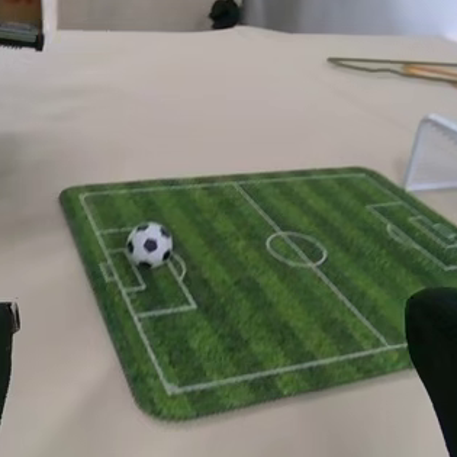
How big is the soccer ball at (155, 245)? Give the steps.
True size ≈ 2.2 cm
Opposite edges: (126, 245), (171, 245)
Size in the image = 171 - 126 = 45 px
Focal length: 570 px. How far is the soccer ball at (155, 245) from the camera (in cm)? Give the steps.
Depth = focal length · true size / size in the image = 570 · 2.2 / 45 = 27.9 cm
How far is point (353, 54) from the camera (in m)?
0.793
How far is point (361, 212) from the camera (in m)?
0.367
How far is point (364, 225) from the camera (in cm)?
35.1
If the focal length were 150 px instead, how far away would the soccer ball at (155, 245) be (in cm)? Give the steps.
Depth = focal length · true size / size in the image = 150 · 2.2 / 45 = 7.3 cm
